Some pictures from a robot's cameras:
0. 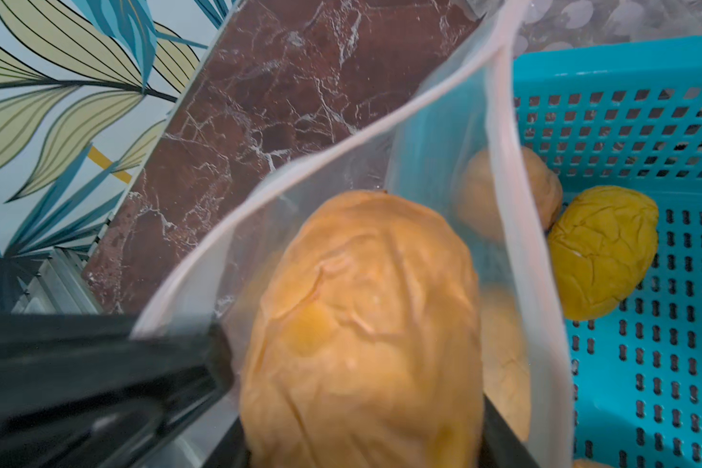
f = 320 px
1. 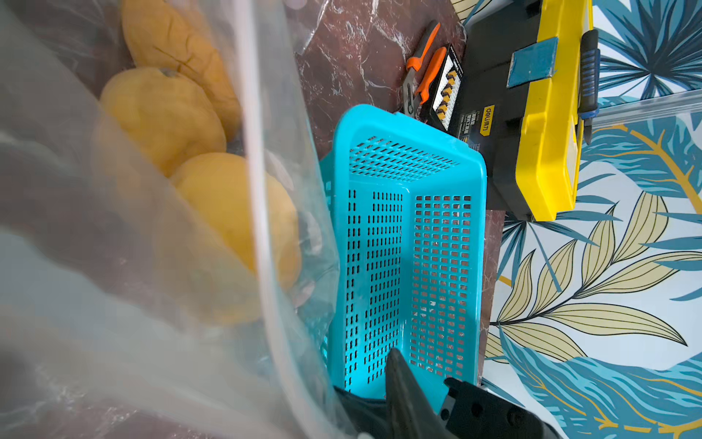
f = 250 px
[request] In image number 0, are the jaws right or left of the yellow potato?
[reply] left
